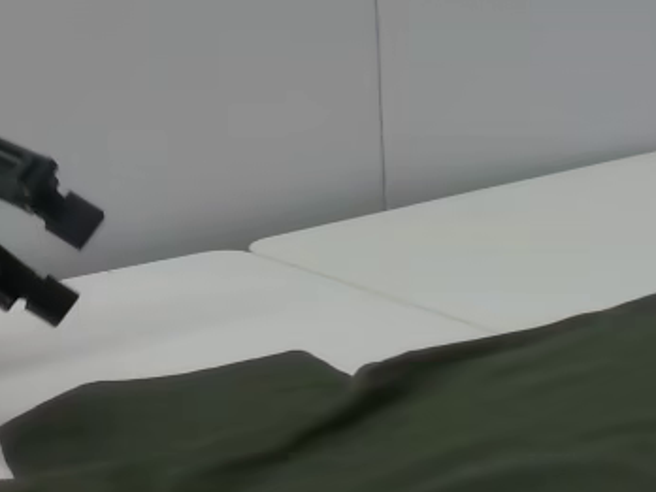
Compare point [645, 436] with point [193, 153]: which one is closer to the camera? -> point [645, 436]
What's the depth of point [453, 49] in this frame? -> 1.115 m
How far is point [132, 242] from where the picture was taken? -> 0.976 m
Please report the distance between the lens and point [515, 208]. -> 1.038 m
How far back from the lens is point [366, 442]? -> 0.542 m
